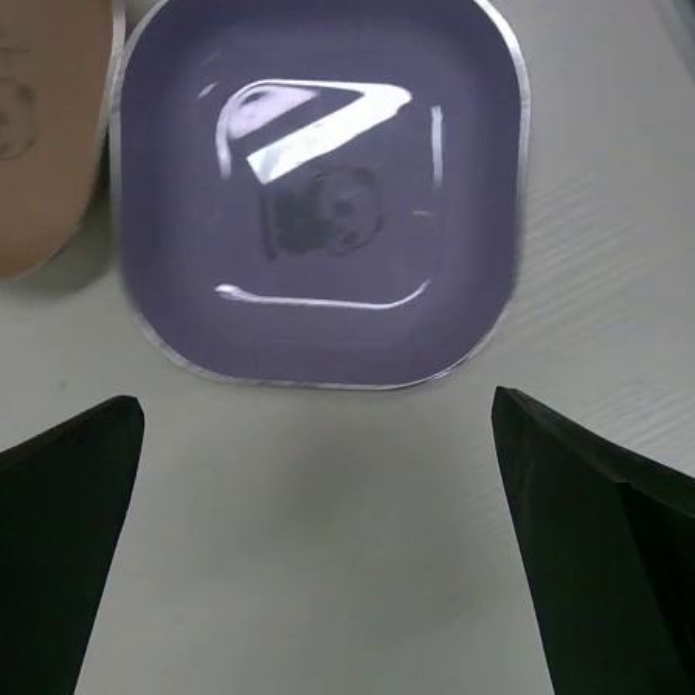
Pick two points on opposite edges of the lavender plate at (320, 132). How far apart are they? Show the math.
Actual size: about 14.6 cm
Edge pixels: (114, 176), (520, 176)
Size in pixels = 520 - 114 = 406 px
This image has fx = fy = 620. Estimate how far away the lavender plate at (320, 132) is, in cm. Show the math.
Depth = focal length * actual size / size in pixels = 620 * 14.6 / 406 = 22.3 cm
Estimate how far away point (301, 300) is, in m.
0.249
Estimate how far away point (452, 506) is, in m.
0.259
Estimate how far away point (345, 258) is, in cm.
24.5
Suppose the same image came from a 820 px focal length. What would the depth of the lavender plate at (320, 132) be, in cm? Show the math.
Depth = focal length * actual size / size in pixels = 820 * 14.6 / 406 = 29.5 cm
